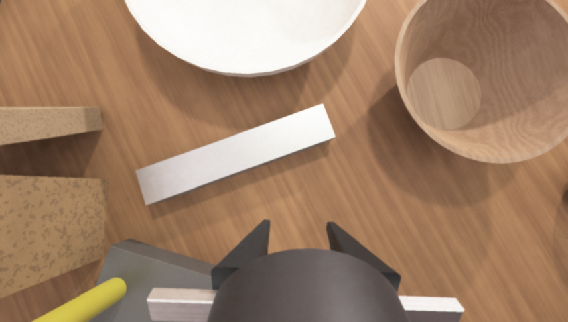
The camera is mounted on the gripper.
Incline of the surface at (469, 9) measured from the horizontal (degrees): 59
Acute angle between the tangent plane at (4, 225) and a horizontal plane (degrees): 90
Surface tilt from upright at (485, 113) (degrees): 32
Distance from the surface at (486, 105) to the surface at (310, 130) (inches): 6.5
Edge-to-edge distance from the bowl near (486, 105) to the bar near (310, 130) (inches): 2.2
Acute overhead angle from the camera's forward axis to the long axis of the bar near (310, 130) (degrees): 68
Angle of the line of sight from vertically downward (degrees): 6
